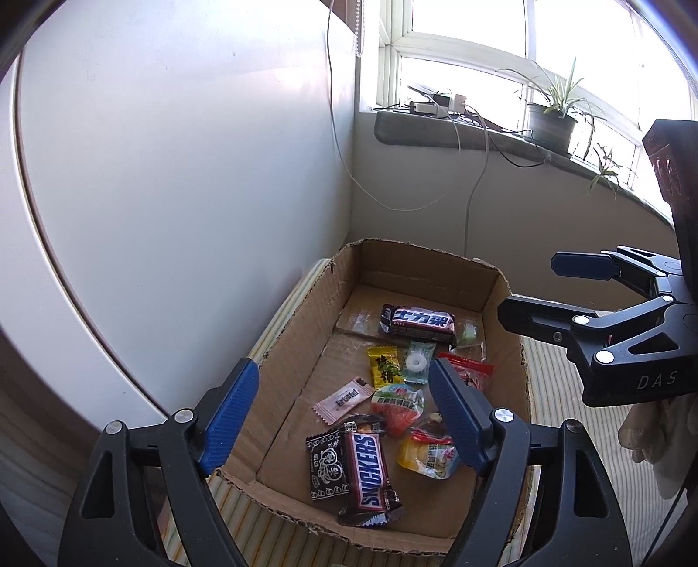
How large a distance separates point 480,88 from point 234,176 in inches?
54.25

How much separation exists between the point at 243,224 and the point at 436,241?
1.772ft

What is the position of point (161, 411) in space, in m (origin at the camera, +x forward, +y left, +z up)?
(0.146, 0.132, -0.088)

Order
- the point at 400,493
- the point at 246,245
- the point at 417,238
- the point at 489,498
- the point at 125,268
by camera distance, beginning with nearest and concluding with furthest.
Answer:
the point at 489,498
the point at 125,268
the point at 400,493
the point at 246,245
the point at 417,238

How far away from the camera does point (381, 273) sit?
307mm

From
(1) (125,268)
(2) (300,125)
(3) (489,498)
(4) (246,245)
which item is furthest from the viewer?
(2) (300,125)

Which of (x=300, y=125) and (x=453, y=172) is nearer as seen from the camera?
(x=300, y=125)

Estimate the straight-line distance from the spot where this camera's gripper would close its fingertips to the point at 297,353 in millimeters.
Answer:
79

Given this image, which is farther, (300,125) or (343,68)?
(343,68)

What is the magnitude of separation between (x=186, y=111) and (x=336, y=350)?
0.757 ft

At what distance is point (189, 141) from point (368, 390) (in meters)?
0.23

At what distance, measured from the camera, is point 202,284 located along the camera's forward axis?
0.619 feet

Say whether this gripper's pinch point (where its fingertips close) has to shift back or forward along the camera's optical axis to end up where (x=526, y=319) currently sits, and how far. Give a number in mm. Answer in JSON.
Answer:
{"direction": "back", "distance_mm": 24}

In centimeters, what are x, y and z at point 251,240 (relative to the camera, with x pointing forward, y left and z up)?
(25.1, 9.1, 4.8)

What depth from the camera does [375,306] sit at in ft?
0.94

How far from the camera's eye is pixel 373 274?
31.1 cm

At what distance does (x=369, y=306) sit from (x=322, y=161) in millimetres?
259

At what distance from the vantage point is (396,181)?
0.60m

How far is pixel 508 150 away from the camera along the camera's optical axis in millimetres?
469

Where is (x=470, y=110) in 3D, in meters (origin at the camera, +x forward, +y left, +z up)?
(0.491, -0.306, 0.435)

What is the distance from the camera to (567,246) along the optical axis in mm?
539

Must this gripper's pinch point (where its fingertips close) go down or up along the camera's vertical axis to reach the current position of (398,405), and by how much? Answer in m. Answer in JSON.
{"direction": "down", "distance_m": 0.050}

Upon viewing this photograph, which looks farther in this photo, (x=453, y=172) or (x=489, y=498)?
(x=453, y=172)

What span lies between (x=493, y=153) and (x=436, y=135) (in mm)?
140

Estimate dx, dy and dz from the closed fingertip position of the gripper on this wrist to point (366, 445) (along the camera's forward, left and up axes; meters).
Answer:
(0.023, -0.015, -0.066)

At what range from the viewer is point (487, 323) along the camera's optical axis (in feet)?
0.83

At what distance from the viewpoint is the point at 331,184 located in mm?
471
